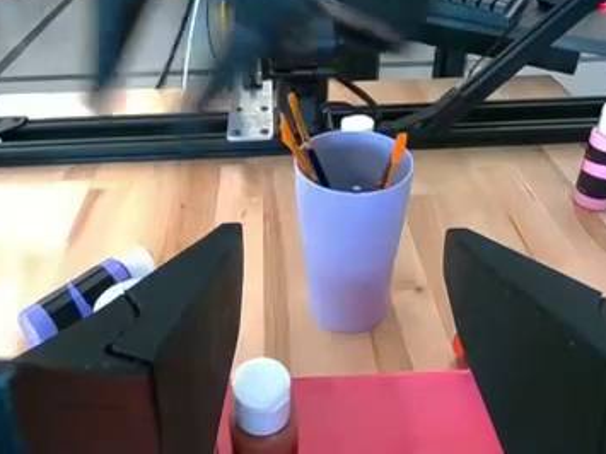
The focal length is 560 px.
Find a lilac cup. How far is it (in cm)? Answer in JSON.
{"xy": [354, 241], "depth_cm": 35.0}
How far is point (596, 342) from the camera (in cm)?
6.3
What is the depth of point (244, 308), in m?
0.420
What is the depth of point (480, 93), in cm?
58.0
